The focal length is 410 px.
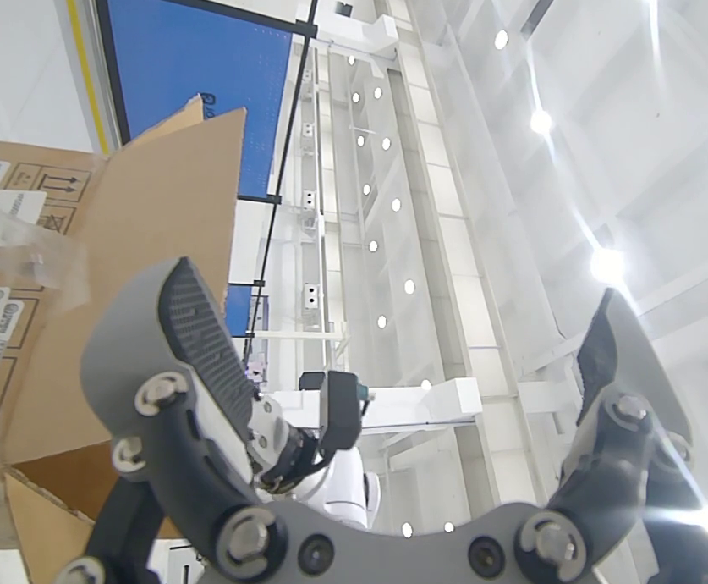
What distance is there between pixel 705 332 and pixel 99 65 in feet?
16.18

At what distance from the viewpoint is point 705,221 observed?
319.9 centimetres

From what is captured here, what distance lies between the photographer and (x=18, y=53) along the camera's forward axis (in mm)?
1589

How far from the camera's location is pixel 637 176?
3.66m

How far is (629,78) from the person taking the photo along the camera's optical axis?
364.6 centimetres

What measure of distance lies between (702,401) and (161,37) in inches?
193.03

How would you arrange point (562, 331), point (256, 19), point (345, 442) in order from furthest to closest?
point (562, 331), point (256, 19), point (345, 442)

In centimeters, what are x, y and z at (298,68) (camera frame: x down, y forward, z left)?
(-138.1, 246.5, 35.1)

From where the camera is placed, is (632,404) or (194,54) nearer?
(632,404)

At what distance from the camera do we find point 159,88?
246.3cm

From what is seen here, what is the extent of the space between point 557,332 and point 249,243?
3536 mm

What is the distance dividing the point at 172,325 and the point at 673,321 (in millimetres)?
4669

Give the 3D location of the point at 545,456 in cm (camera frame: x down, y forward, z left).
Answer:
(202.4, 477.6, -232.2)

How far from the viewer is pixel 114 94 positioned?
2483 mm

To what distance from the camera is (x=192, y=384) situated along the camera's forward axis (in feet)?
0.29

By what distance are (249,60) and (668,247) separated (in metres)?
3.91

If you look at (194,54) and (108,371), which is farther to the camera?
(194,54)

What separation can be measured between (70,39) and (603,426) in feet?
8.91

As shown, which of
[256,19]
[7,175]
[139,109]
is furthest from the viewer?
[139,109]

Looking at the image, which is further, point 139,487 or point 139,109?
point 139,109

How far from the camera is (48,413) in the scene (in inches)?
8.48

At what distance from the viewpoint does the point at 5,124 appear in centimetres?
159.1

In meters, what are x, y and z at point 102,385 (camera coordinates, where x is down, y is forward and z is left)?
(0.020, 0.090, 0.053)
